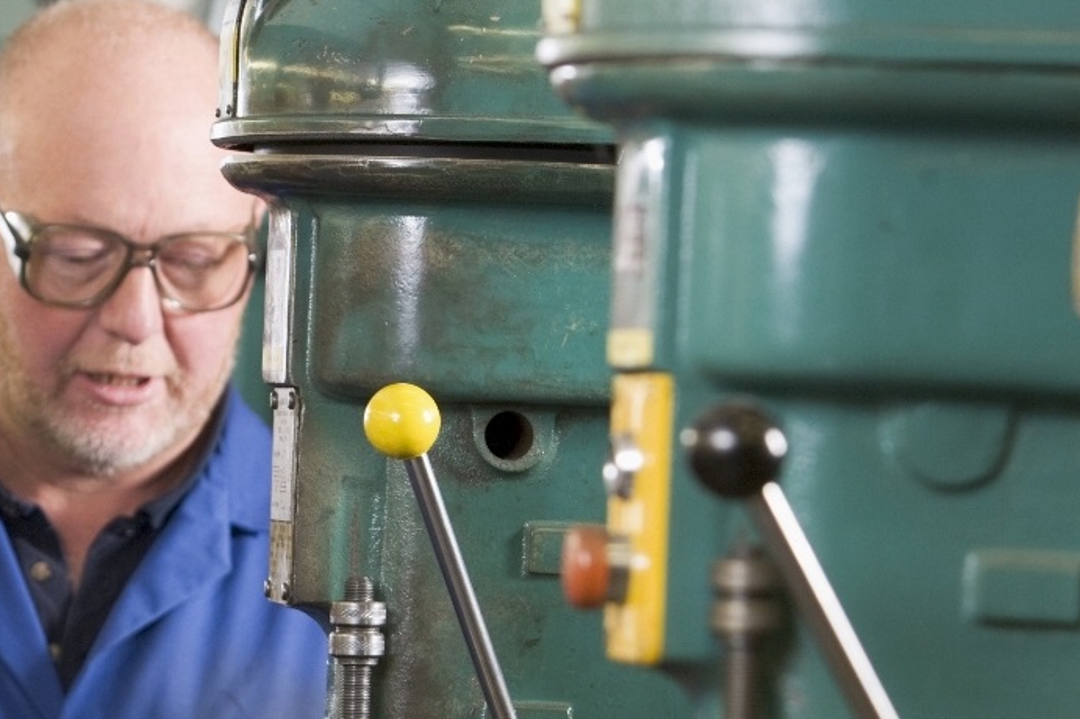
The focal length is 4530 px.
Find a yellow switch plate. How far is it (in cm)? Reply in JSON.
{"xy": [641, 516], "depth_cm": 213.4}
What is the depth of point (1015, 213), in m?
2.093
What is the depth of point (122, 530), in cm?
332.9
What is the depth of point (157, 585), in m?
3.266
